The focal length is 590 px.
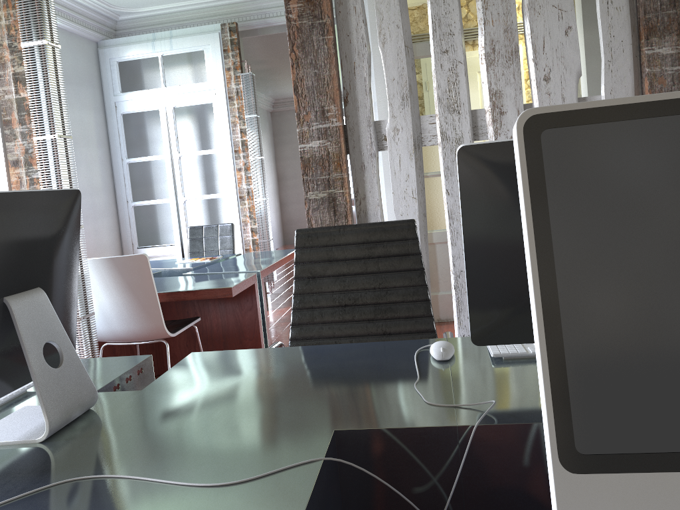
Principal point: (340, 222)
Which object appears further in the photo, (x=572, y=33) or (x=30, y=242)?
(x=572, y=33)

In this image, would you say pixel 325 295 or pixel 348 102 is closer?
pixel 325 295

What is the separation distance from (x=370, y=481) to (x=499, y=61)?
1.66 m

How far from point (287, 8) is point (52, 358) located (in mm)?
1522

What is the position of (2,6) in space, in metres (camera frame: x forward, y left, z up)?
(2.52, 1.44, 0.92)

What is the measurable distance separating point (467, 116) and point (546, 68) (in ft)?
1.10

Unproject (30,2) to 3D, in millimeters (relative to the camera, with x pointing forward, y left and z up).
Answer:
(2474, 1303, 925)

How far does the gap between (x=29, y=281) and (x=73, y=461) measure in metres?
0.39

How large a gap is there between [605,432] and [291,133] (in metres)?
11.9

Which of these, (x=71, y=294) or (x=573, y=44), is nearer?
(x=71, y=294)

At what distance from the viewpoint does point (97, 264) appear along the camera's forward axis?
2928 millimetres

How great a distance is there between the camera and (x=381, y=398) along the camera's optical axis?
1.17 meters

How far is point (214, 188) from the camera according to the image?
20.0 ft

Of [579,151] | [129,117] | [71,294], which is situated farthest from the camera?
[129,117]

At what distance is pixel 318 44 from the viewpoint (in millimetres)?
2246

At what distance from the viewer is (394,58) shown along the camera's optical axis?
225cm

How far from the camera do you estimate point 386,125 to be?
7.52ft

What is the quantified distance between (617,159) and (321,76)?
5.98 feet

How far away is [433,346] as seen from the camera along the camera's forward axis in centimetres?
140

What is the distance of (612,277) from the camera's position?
0.52m

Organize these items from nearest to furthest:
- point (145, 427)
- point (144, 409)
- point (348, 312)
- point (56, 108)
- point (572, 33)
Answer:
1. point (145, 427)
2. point (144, 409)
3. point (348, 312)
4. point (572, 33)
5. point (56, 108)

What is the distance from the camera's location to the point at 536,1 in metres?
2.16

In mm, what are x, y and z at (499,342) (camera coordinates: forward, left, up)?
(1206, -328, -247)
